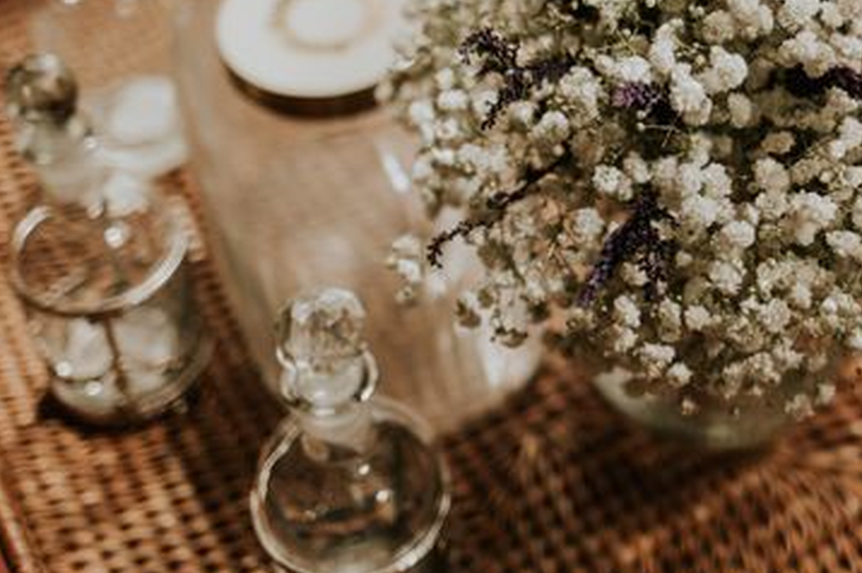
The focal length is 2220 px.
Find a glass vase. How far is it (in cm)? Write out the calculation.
Pixel: (718, 415)
Edges: (615, 410), (827, 398)
Apparent size = sqrt((827 - 615)^2 + (410 - 398)^2) = 212 px
Real size: about 8.2 cm
Depth = focal length * real size / apparent size = 2220 * 8.2 / 212 = 85.9 cm
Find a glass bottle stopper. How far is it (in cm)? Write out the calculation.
Pixel: (51, 126)
Edges: (30, 56), (75, 198)
Apparent size = sqrt((75 - 30)^2 + (198 - 56)^2) = 149 px
Real size: about 6.2 cm
Depth = focal length * real size / apparent size = 2220 * 6.2 / 149 = 92.4 cm
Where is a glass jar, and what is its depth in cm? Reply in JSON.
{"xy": [326, 167], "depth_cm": 88.6}
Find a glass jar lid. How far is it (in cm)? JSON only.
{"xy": [314, 25], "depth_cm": 91.9}
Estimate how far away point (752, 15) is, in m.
0.706
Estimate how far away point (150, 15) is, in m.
1.042
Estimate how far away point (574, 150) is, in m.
0.732
